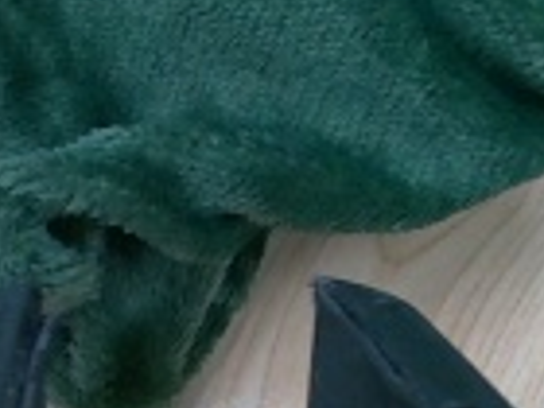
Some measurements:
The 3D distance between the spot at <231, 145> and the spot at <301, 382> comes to 6 cm.
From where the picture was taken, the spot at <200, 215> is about 12 cm away.
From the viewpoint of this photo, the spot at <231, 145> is 12 cm away.
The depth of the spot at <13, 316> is 8 cm.
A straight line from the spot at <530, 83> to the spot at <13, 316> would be 8 cm long.
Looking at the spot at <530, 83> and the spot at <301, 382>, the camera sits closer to the spot at <530, 83>.
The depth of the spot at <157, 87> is 13 cm.
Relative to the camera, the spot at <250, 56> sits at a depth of 13 cm.
